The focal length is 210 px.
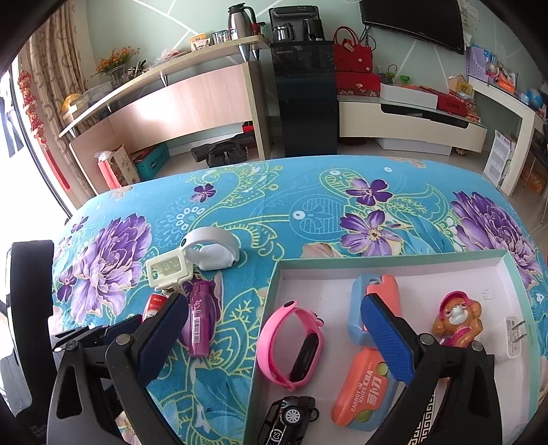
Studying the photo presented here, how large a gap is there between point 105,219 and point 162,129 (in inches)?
48.54

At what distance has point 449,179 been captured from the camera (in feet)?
0.849

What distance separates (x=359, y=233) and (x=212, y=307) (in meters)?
0.179

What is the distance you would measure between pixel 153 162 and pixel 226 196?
1450mm

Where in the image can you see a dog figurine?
(457, 318)

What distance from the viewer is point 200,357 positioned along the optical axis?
16.0 cm

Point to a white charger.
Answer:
(512,337)

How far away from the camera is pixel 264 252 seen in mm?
231

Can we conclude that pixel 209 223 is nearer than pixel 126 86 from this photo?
Yes

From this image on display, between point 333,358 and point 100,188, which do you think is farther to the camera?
point 100,188

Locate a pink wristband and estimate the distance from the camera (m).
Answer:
(291, 346), 0.156 m

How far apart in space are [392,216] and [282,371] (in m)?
0.214

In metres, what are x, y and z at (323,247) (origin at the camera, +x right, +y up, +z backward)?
(0.055, -0.013, -0.222)

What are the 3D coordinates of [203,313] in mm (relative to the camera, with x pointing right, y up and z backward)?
(-66, -75, -184)

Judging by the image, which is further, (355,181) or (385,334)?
(355,181)

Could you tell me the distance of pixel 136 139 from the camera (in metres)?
1.248

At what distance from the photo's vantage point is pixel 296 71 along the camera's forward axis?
32.38 inches

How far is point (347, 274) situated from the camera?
7.33 inches

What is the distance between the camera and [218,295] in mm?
204

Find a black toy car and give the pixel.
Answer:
[291, 419]

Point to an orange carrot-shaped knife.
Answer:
[365,390]

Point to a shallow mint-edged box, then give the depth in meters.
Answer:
[387, 262], 0.170 meters

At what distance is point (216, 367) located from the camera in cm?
15.2
